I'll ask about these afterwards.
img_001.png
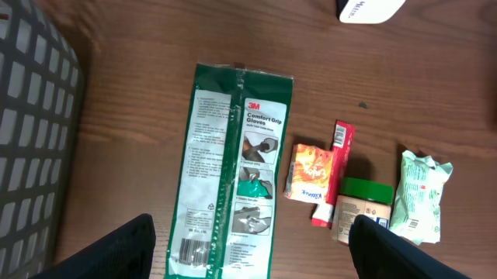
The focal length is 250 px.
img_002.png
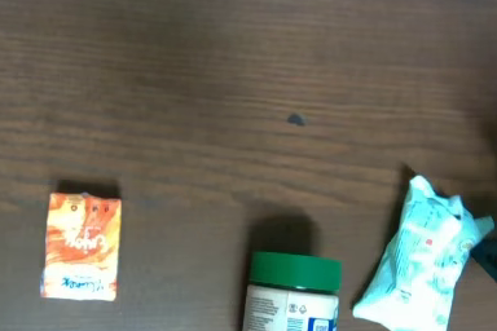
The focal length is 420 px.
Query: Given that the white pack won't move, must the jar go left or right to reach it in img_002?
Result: Right
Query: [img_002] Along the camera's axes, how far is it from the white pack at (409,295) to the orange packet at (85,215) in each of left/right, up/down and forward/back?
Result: Left 10.0 in, up 2.5 in, back 1.6 in
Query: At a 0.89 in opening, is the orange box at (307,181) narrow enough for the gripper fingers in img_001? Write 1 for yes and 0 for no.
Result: 0
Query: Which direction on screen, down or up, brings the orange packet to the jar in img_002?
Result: Down
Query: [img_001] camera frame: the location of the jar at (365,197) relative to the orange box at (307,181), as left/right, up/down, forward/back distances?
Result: Right 2.6 in, down 0.6 in, back 1.0 in
